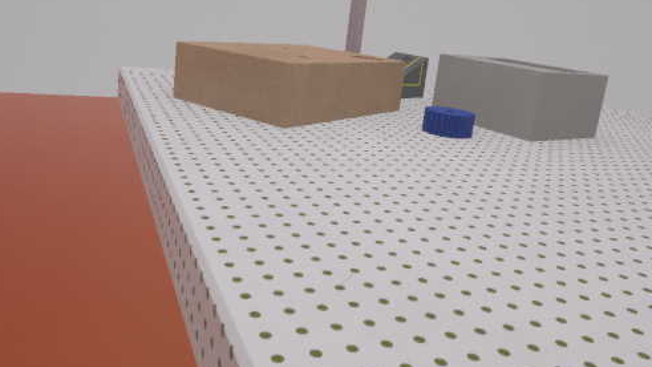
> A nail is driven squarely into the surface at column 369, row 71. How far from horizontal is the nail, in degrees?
0
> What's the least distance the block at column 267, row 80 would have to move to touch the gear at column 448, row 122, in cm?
4.3
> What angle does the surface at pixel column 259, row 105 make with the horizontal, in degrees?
90
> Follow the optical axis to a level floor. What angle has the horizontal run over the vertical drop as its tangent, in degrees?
73
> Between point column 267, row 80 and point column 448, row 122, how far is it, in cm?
11.9
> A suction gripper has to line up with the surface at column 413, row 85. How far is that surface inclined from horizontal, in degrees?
90
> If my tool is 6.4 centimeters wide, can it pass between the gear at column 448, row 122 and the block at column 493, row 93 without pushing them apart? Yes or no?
no
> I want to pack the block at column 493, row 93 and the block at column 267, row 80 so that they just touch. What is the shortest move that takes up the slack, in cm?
2.9
